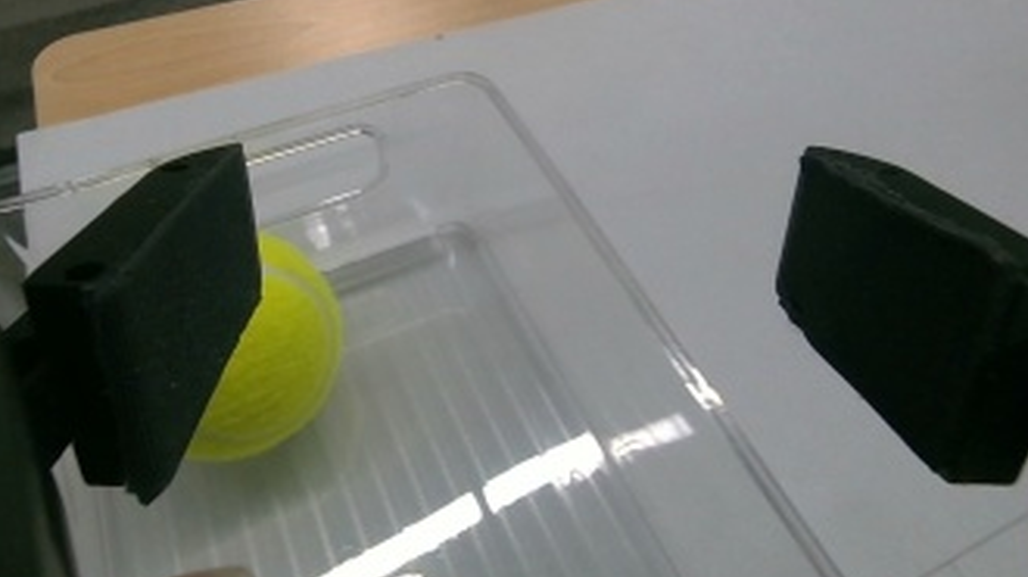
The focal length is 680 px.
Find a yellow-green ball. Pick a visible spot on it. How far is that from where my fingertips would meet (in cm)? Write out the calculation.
Where the fingertips would meet: at (506, 213), depth: about 10.8 cm
Yellow-green ball: at (269, 344), depth: about 18.0 cm
Forward = object depth - fingertip depth = 18.0 - 10.8 = 7.2 cm
Right of the fingertips: about -6.0 cm
Down from the fingertips: about 3.2 cm
Straight-line distance = sqrt(forward^2 + right^2 + down^2) = sqrt(7.2^2 + (-6.0)^2 + 3.2^2) = 9.9 cm
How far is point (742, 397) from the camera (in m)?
0.23
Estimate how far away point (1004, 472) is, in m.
0.08
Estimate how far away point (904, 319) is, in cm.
8.2
